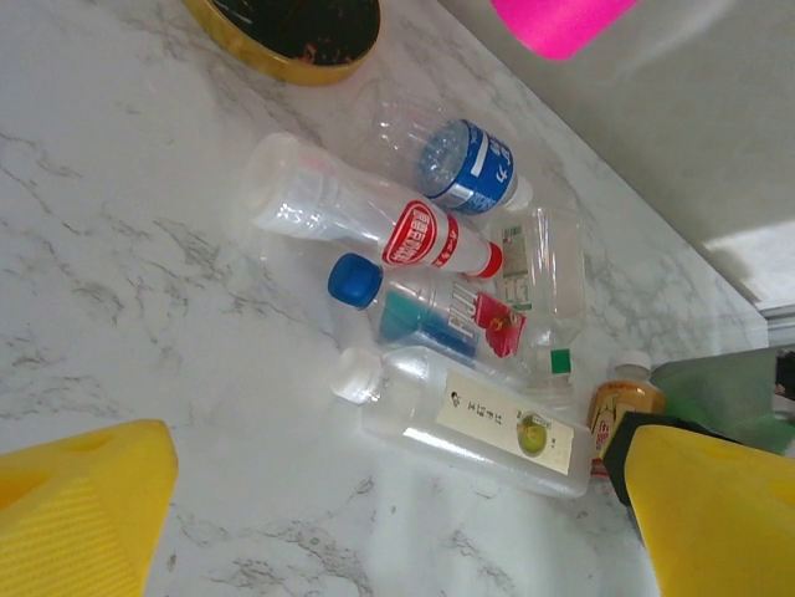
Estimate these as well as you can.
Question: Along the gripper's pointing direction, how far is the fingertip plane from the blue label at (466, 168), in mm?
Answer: 278 mm.

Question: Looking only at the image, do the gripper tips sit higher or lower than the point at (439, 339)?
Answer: Lower.

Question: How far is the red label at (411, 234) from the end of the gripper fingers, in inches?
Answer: 8.9 in.

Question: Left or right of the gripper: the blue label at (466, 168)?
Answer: Right.

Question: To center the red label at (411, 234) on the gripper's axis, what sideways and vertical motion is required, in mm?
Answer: Right 5 mm / down 46 mm.

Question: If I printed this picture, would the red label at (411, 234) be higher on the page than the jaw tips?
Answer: Yes.

